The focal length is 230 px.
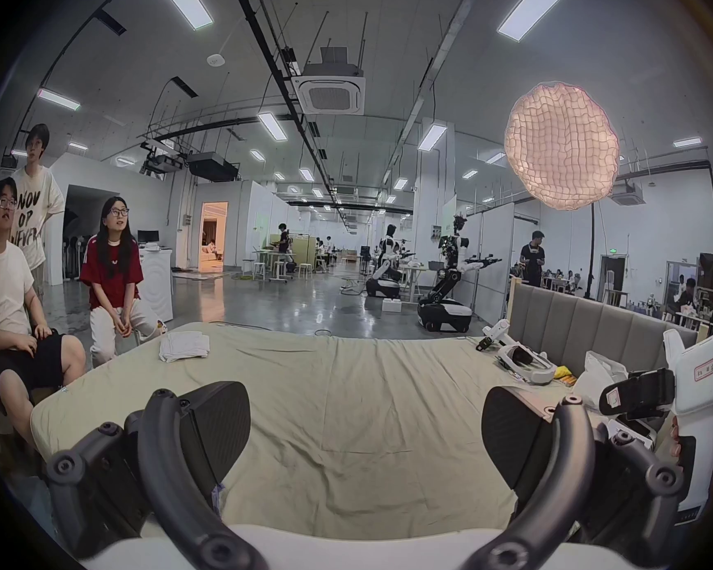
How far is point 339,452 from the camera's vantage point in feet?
1.48

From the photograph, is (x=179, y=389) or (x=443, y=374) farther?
(x=443, y=374)

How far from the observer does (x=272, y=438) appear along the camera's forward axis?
46.7 centimetres

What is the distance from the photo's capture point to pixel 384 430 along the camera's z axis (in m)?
0.53

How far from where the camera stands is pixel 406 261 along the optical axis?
4659 mm

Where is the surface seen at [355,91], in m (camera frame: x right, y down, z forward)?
(-0.056, -2.712, 2.517)

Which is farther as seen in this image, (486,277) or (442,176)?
(442,176)

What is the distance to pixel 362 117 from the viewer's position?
18.264 feet

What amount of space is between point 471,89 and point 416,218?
12.046 ft

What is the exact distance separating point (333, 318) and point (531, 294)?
255.6 cm

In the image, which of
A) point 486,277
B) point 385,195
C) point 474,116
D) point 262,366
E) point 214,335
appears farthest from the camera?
point 385,195

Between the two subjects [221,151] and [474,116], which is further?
[221,151]

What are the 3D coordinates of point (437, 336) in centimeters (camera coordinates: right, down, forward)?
(97.4, 62.9, 266.5)

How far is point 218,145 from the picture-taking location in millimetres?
5477

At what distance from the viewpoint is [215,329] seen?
1.10 metres

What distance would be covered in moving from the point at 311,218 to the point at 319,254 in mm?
1277

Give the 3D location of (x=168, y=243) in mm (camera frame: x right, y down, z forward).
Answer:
(-5769, -1233, 5565)

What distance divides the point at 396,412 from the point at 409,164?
7.39 m

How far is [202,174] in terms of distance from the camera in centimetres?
562.5

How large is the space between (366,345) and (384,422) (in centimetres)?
54.9

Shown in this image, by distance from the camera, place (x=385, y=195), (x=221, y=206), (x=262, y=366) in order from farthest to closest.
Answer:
(x=385, y=195)
(x=221, y=206)
(x=262, y=366)

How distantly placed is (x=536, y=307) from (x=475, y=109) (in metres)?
6.06

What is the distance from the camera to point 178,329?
1004mm
